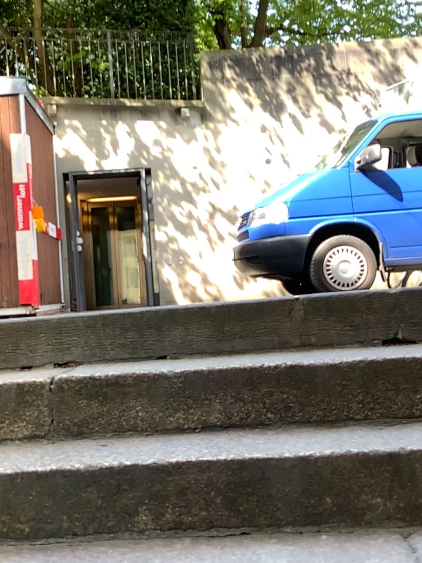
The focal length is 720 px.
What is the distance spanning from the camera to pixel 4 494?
5.41 feet

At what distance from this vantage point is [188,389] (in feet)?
6.31

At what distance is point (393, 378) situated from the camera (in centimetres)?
189

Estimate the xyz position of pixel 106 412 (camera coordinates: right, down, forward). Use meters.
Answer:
(-0.28, 0.35, 1.93)

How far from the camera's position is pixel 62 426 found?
194 centimetres

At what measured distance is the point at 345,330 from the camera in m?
2.20

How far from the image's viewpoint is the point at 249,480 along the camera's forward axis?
1605mm

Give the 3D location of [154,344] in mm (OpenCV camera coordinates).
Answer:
(-176, 195, 2249)

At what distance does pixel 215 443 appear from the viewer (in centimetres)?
174

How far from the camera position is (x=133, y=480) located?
1.63 m

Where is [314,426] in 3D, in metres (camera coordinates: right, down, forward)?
(0.26, 0.37, 1.87)

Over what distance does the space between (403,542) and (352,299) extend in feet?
2.91

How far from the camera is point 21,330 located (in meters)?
2.30
